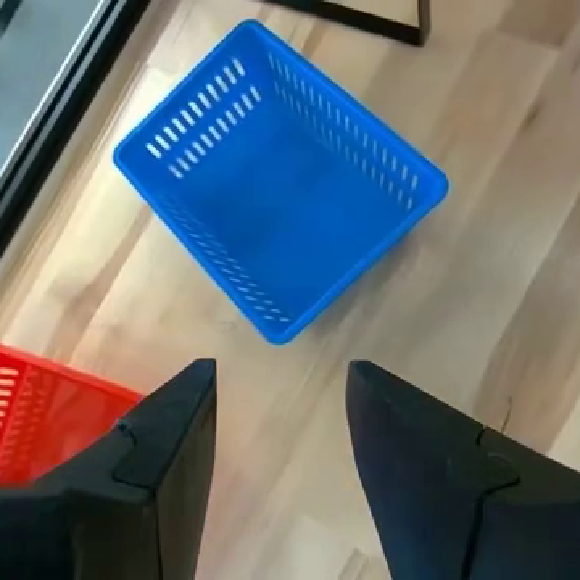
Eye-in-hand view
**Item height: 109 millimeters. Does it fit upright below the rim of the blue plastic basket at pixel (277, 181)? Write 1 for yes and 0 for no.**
0

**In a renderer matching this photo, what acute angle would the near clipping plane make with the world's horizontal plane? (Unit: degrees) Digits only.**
17

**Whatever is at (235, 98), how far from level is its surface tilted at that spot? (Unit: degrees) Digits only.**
81

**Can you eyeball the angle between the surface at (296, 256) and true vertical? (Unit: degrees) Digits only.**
87

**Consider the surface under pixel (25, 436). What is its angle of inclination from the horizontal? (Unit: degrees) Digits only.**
7

